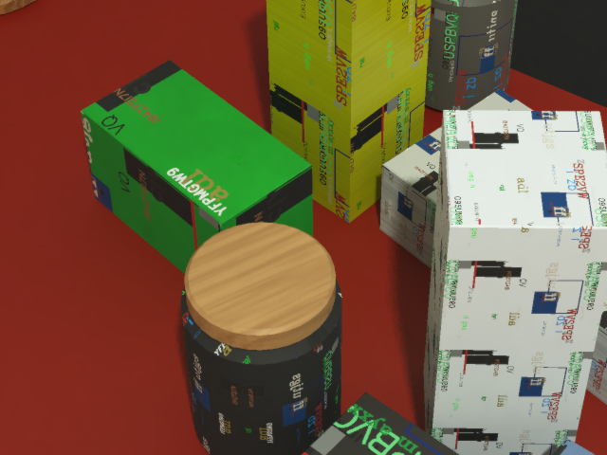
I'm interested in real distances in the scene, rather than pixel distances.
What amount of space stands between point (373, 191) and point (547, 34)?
58.8 cm

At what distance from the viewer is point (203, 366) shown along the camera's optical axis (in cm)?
71.4

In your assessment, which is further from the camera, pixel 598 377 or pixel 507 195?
pixel 598 377

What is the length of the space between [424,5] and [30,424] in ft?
1.057

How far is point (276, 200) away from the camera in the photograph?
0.818 metres

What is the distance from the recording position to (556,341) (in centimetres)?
67.3

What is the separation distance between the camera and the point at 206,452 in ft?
2.555

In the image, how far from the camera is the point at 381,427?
712 mm

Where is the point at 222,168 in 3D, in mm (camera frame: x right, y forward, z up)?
(-46, 822, 34)

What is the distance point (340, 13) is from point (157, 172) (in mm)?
138

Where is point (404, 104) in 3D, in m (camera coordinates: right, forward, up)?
(0.061, 0.870, 0.074)

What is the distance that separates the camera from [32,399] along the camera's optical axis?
2.640 ft

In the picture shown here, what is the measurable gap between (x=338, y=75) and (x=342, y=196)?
94 millimetres

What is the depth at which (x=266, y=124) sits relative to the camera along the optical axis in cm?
95.8

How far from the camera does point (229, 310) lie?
69.1 centimetres

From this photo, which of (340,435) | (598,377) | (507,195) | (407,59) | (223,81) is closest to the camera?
(507,195)

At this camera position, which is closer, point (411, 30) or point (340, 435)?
point (340, 435)
